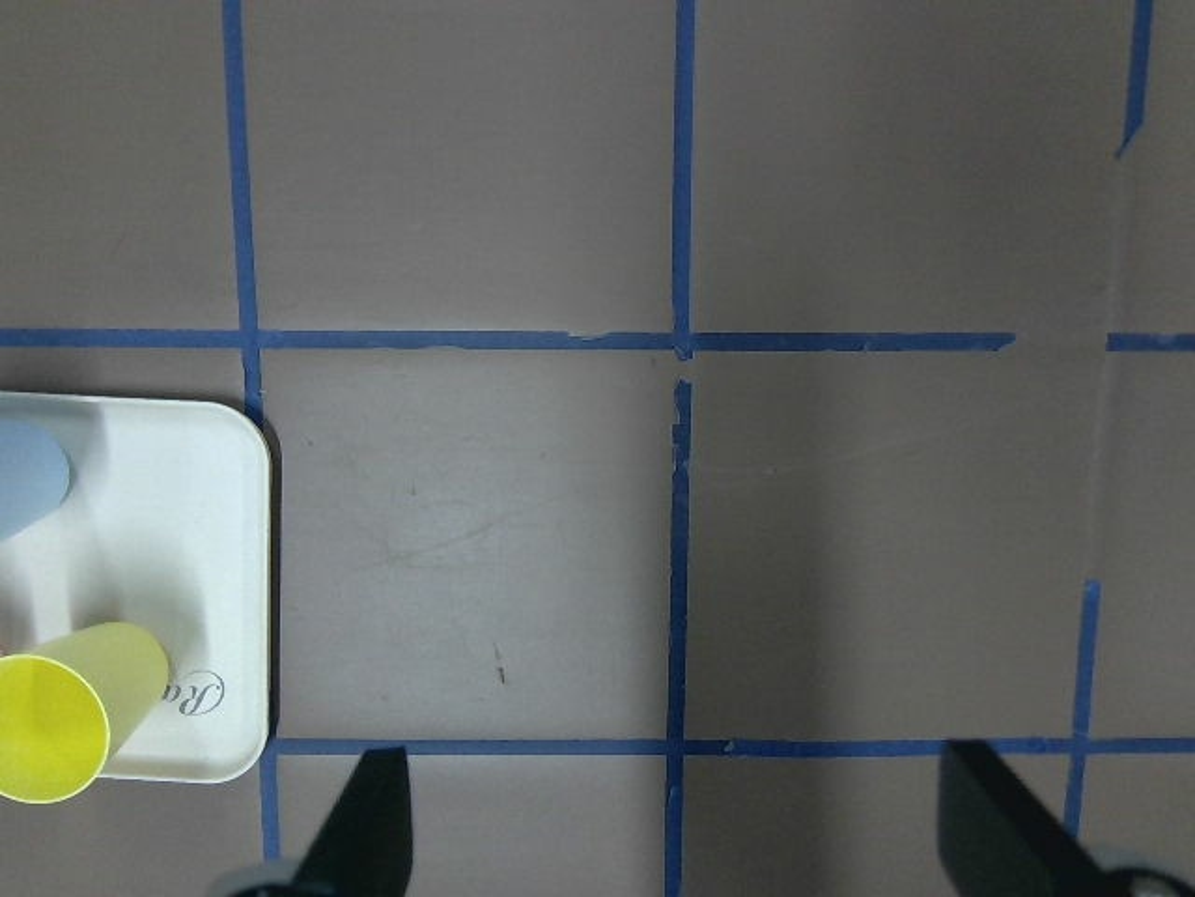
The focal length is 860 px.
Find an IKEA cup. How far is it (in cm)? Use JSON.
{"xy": [64, 718], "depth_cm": 47.0}
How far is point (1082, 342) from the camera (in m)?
0.480
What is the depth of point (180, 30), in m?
0.451
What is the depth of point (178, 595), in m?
0.495
